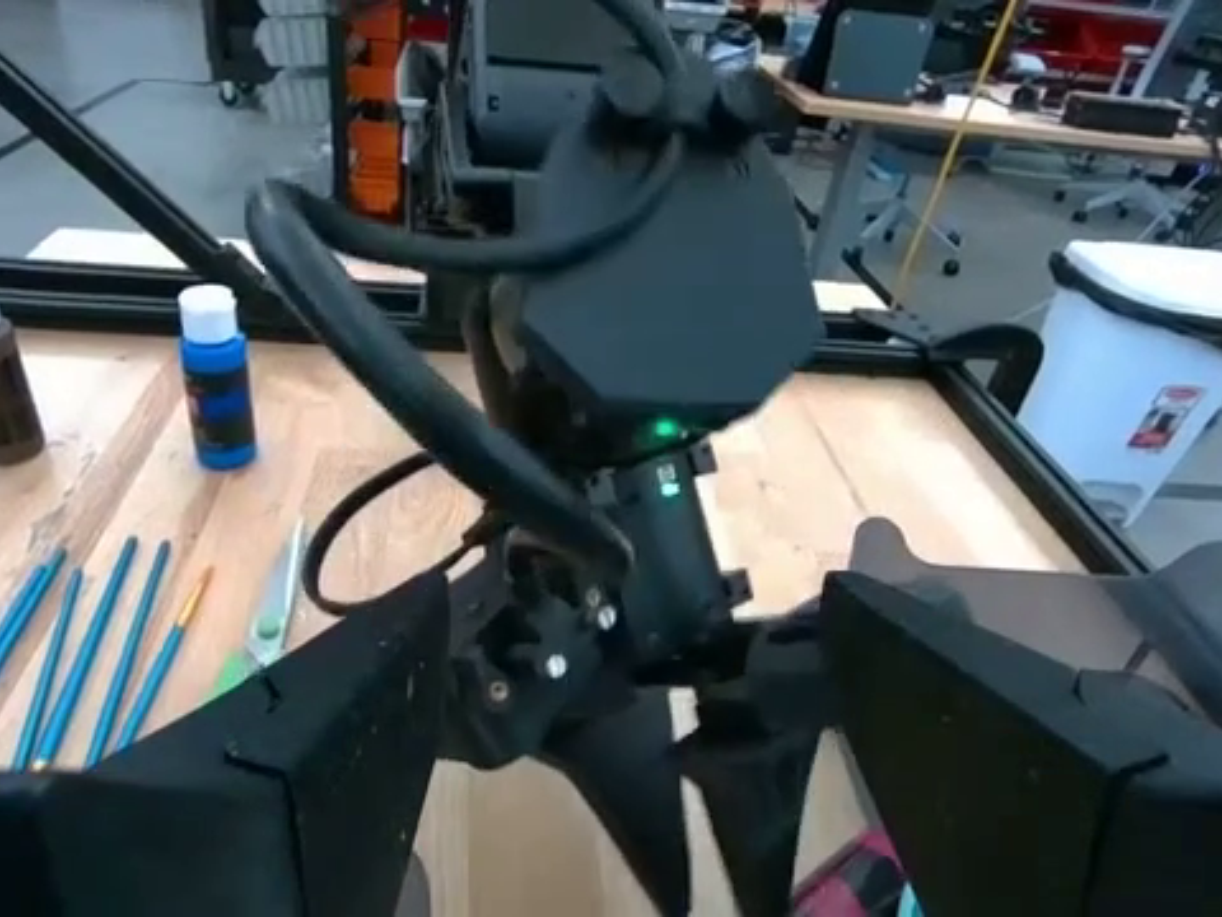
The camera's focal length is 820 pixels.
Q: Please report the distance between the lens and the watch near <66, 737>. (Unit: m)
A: There isn't a watch in this view.
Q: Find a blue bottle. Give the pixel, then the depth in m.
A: <212, 375>, 0.425 meters
